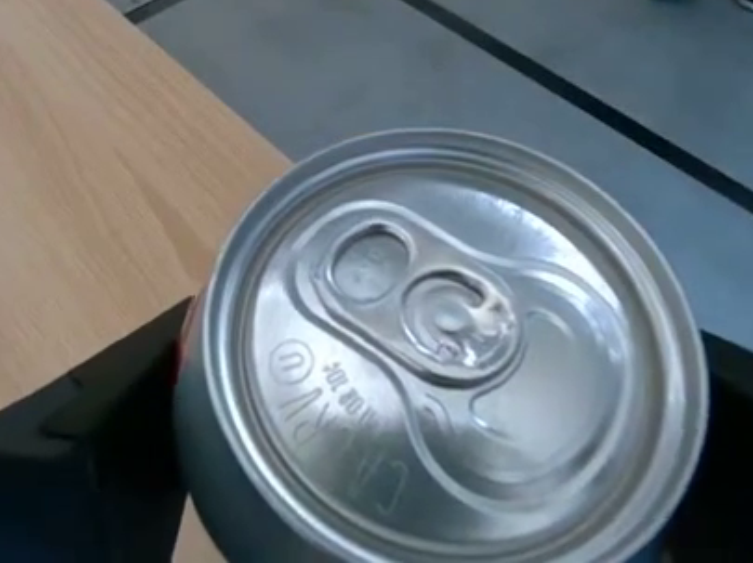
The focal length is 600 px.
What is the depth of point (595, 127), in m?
1.613
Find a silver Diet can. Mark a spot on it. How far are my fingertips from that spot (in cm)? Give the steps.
Where the fingertips would meet: at (397, 327), depth ~ 10.9 cm
Silver Diet can: at (443, 379), depth ~ 7.0 cm
Forward = object depth - fingertip depth = 7.0 - 10.9 = -3.9 cm
Right of the fingertips ~ 0.2 cm
Down from the fingertips ~ -0.1 cm
Distance = sqrt(forward**2 + right**2 + down**2) = sqrt((-3.9)**2 + 0.2**2 + (-0.1)**2) = 3.9 cm
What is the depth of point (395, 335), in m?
0.072
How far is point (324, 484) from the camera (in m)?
0.066
